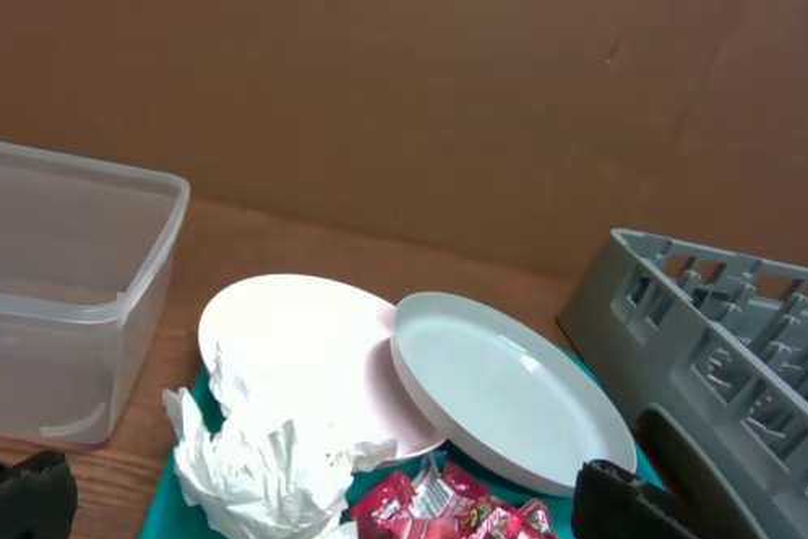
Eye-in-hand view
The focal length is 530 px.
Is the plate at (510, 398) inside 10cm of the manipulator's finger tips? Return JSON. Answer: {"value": false}
